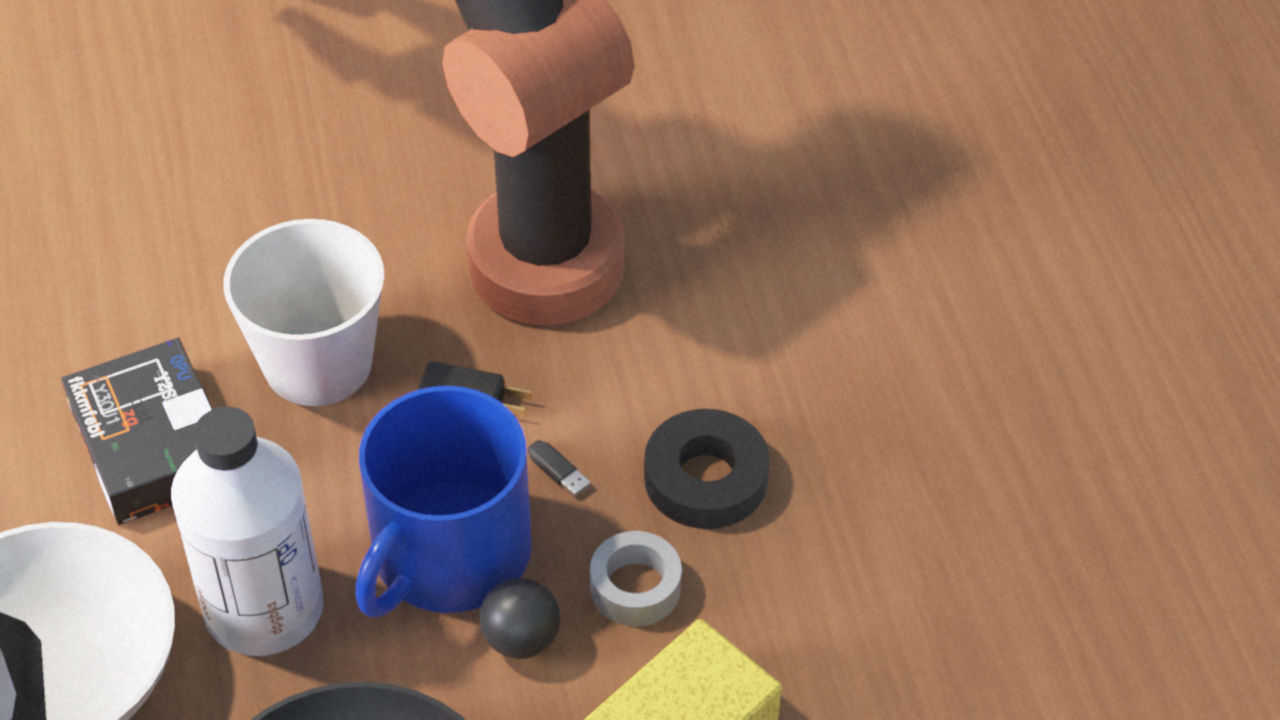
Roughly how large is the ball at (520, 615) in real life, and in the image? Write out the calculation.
Actual span ≈ 4.2 cm
Edge pixels: (520, 578), (520, 658)
Apparent span = 658 - 578 = 80 px
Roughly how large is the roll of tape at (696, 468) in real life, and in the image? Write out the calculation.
Actual span ≈ 6.9 cm
Edge pixels: (644, 468), (768, 468)
Apparent span = 768 - 644 = 124 px
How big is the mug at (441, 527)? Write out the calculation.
Actual span ≈ 12.2 cm
Edge pixels: (434, 387), (446, 612)
Apparent span = sqrt((446 - 434)^2 + (612 - 387)^2) = 225 px
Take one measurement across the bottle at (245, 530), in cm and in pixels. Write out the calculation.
Actual span ≈ 6.3 cm
Edge pixels: (184, 546), (307, 515)
Apparent span = sqrt((307 - 184)^2 + (546 - 515)^2) = 127 px
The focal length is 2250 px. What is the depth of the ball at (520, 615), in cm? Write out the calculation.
Depth = focal length * actual span / apparent span = 2250 * 4.2 / 80 = 118.1 cm
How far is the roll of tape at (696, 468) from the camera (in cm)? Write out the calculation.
Depth = focal length * actual span / apparent span = 2250 * 6.9 / 124 = 125.2 cm
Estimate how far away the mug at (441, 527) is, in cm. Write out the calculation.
Depth = focal length * actual span / apparent span = 2250 * 12.2 / 225 = 122.0 cm
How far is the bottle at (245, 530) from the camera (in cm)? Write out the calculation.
Depth = focal length * actual span / apparent span = 2250 * 6.3 / 127 = 111.6 cm
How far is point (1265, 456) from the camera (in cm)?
129.1
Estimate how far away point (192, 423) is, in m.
1.264
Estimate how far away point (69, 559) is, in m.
1.209
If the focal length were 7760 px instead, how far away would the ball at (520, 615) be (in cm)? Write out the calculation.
Depth = focal length * actual span / apparent span = 7760 * 4.2 / 80 = 407.4 cm
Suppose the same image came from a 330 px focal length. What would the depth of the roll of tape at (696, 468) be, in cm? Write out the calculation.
Depth = focal length * actual span / apparent span = 330 * 6.9 / 124 = 18.4 cm
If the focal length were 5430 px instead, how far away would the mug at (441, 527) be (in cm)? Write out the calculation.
Depth = focal length * actual span / apparent span = 5430 * 12.2 / 225 = 294.4 cm
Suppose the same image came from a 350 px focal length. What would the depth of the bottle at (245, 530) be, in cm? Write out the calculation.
Depth = focal length * actual span / apparent span = 350 * 6.3 / 127 = 17.4 cm
